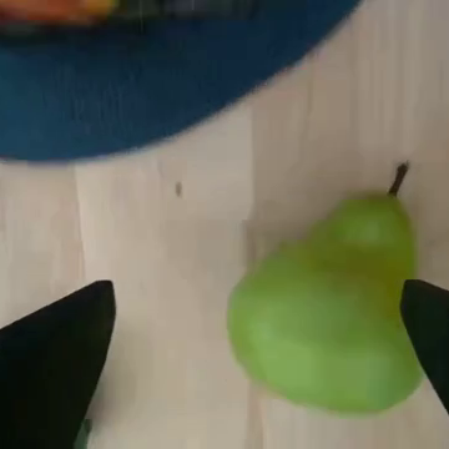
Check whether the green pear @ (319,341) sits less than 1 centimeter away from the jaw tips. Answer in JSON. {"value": false}
